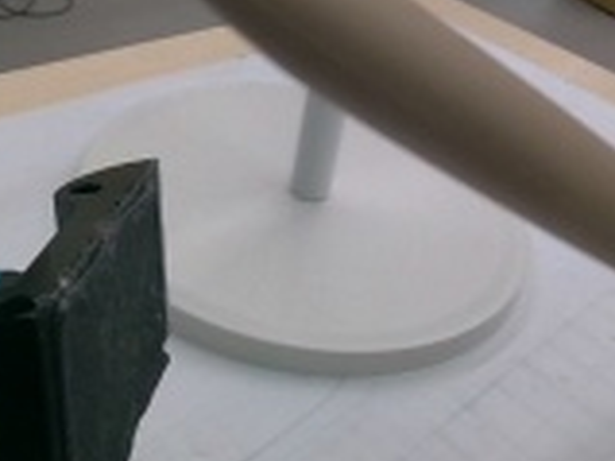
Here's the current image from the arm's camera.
Looking at this photo, would you say the point at (75, 48) is nearer to the camera than the point at (21, 230)?
no

Looking at this photo, would you say the point at (133, 17) is nearer to the camera than the point at (334, 253)?
no

Looking at this photo, would you say the point at (191, 125) is nearer to the camera than the point at (423, 269)?
no

In this picture, how far from the camera is the white stand at pixel (357, 242)?
368 millimeters

Determine whether the point at (245, 180) is located at a distance greater than 170 millimeters from the camera.
yes

Compute the norm of the vector from the white stand at pixel (357, 242) to the point at (423, 269).
31 millimeters

How far would I have to move to get from the point at (75, 48) to the point at (245, 180) in a straight line?
1593 millimeters

